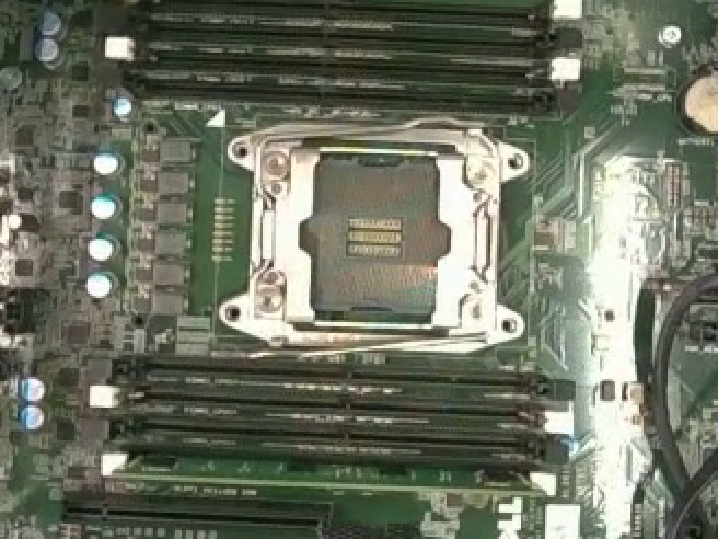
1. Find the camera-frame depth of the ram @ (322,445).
Estimated at 29.8 cm.
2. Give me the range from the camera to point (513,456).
Depth: 29.7 cm.
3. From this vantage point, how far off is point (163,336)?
Estimated at 29.9 cm.
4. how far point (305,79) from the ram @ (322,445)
~12.7 cm
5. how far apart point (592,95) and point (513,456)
Roughly 12.8 cm in a straight line.
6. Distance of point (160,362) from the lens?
It's 29.6 cm away.
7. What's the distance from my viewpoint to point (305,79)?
Somewhere near 29.9 cm.
